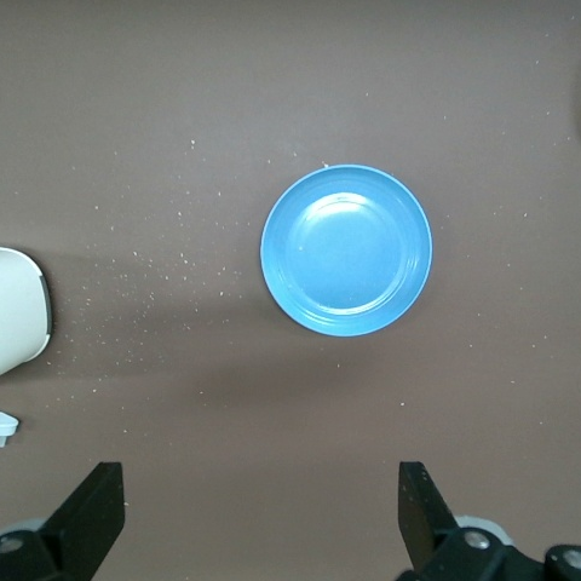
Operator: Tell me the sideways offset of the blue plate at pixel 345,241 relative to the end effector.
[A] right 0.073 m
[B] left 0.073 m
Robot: [A]
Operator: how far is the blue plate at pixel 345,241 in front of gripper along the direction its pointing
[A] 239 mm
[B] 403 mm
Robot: [B]
